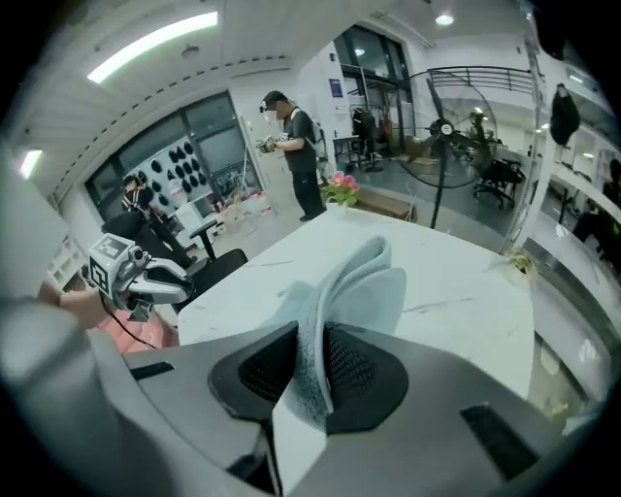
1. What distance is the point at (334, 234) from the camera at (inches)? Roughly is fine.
18 in
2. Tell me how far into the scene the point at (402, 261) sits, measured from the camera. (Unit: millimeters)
311 mm
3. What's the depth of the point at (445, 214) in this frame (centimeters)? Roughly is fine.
122 cm
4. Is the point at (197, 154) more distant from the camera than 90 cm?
yes
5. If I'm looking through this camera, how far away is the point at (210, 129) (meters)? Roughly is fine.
1.92 m
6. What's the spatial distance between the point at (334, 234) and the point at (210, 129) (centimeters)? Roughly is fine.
330 cm
